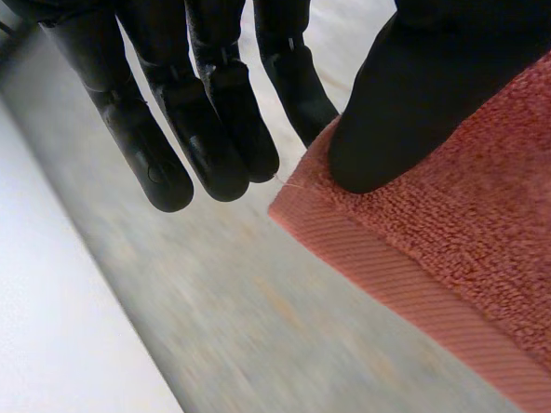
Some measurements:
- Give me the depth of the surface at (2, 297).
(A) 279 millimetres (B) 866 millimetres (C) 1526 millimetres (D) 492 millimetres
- D
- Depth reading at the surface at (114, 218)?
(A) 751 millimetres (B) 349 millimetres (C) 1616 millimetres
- A
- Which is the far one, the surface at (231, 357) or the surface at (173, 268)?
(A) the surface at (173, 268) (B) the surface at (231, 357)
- A
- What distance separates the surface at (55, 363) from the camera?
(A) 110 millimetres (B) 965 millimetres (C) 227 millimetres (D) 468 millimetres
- D
